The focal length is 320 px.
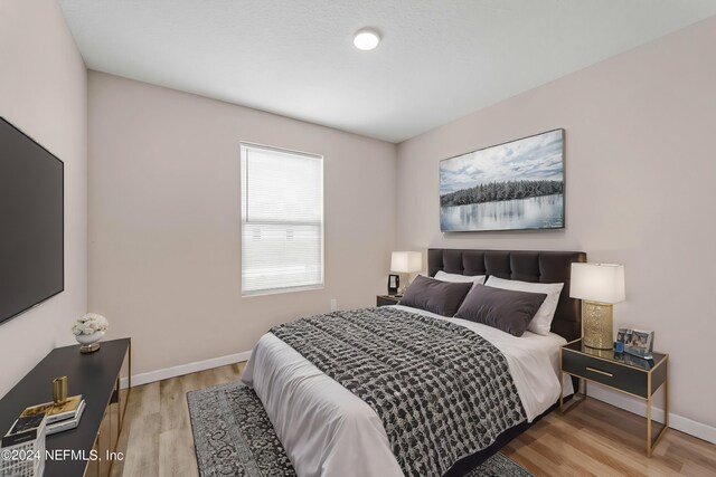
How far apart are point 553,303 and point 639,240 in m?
0.75

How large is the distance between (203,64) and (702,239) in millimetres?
3798

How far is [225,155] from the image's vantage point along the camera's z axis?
10.8 ft

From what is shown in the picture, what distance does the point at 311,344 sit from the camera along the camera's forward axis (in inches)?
84.6

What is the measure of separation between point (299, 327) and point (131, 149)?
7.12 feet

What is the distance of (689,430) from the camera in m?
2.10

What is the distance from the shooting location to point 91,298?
2664 mm

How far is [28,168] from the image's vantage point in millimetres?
1444

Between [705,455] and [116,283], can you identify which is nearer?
[705,455]

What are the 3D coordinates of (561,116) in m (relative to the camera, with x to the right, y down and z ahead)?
(1.78, -1.07, 2.79)

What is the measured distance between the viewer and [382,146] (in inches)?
178

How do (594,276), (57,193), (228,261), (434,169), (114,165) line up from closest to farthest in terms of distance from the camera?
(57,193) → (594,276) → (114,165) → (228,261) → (434,169)

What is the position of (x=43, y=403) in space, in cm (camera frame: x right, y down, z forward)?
(-134, 70, 135)

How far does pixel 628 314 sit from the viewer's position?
7.93 ft

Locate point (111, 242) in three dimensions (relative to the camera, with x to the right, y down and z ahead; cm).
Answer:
(-211, 4, 273)

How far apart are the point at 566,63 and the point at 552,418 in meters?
2.74

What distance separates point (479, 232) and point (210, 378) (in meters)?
3.06

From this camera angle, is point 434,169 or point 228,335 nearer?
point 228,335

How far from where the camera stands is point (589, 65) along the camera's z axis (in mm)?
2588

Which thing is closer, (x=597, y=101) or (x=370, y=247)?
(x=597, y=101)

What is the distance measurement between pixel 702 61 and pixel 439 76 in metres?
1.70

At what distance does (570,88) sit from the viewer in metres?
2.73

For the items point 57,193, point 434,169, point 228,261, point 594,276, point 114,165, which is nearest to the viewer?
point 57,193
